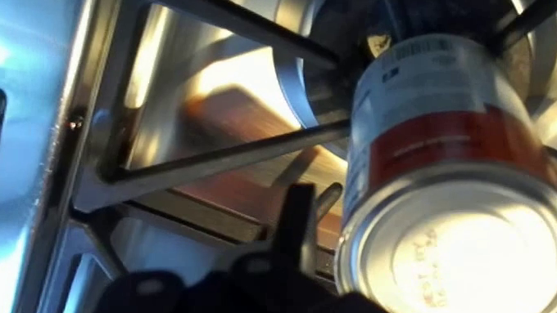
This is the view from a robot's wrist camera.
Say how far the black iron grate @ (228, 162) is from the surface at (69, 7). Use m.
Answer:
The distance is about 0.101 m.
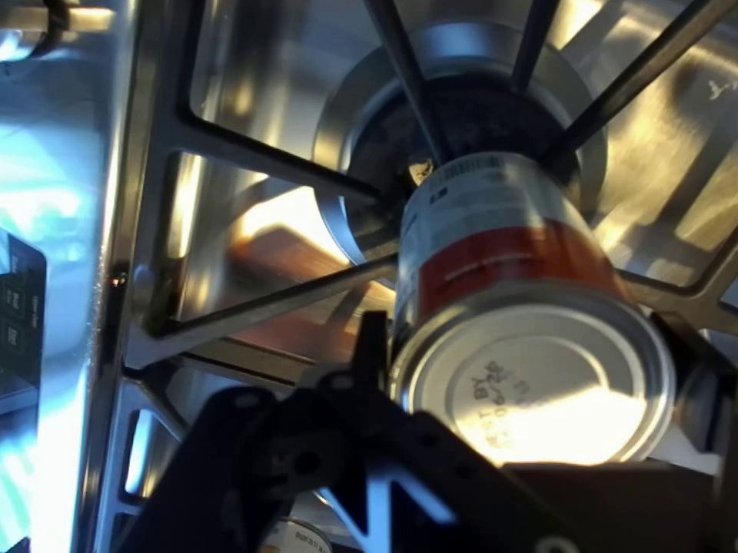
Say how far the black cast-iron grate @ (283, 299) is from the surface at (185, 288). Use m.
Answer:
The distance is about 0.082 m.
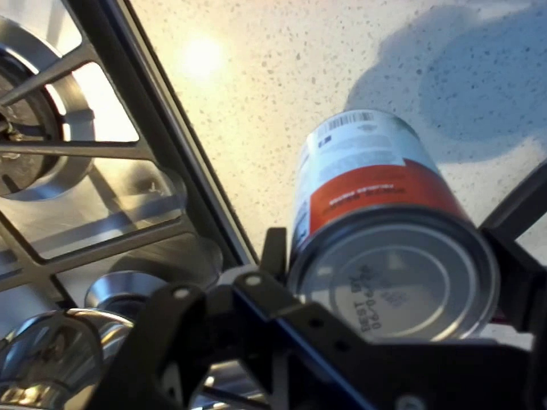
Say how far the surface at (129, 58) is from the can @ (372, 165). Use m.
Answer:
The distance is about 0.205 m.
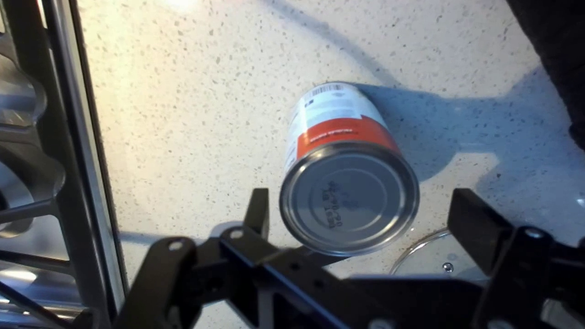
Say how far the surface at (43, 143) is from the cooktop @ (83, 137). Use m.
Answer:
The distance is about 0.030 m.
